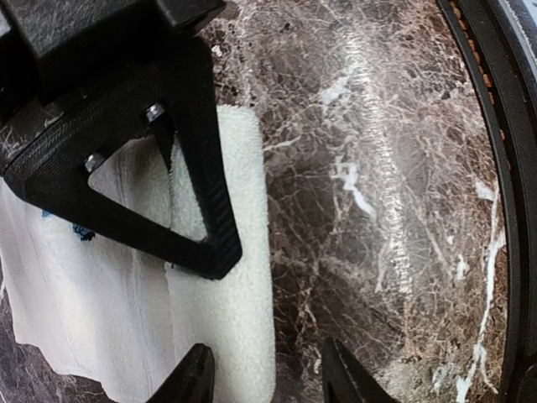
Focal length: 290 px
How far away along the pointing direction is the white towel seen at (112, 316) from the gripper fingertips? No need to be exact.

0.03 m.

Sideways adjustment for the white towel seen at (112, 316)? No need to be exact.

0.08 m to the left.

